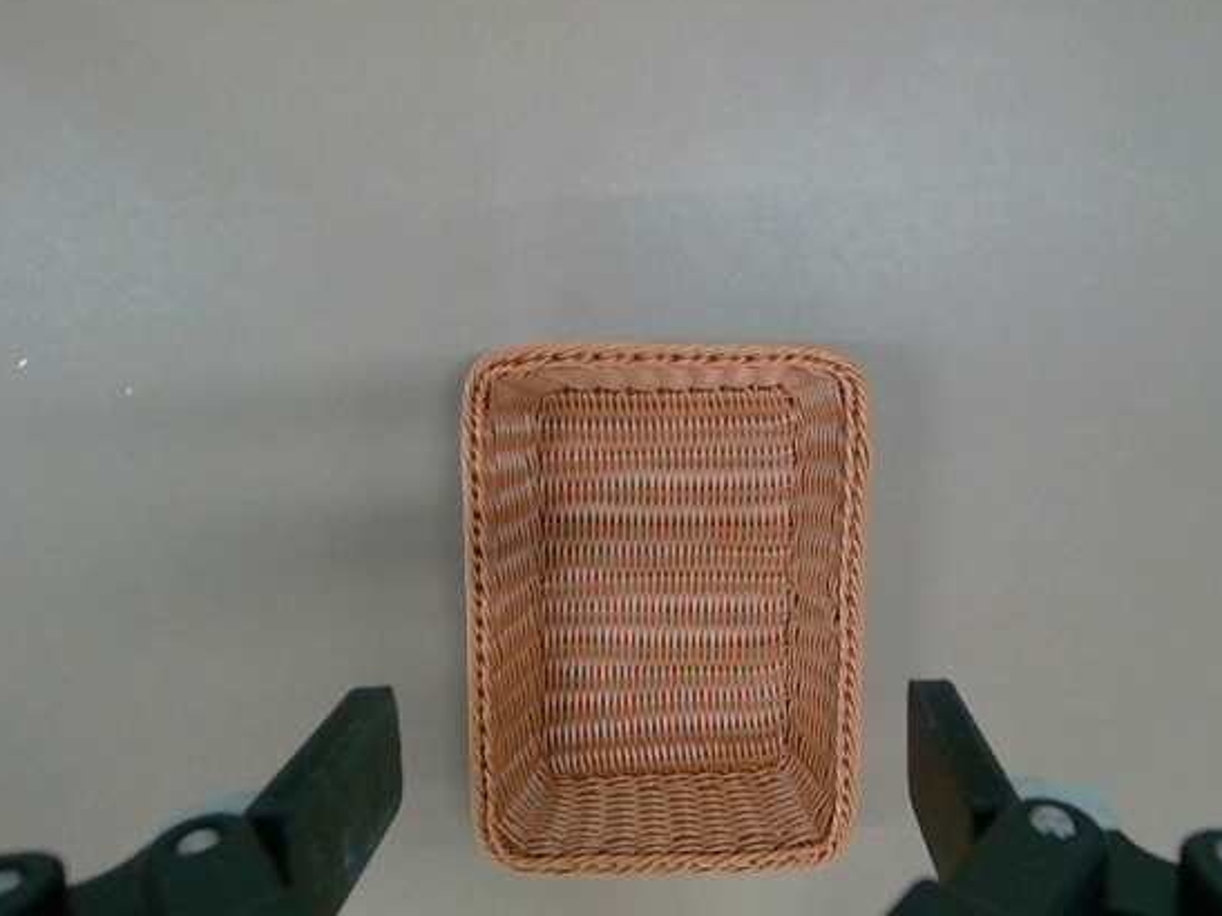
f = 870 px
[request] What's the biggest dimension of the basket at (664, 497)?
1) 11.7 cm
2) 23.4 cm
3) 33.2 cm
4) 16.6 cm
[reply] 3
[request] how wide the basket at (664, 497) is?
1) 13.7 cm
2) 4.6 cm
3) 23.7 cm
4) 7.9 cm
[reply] 3
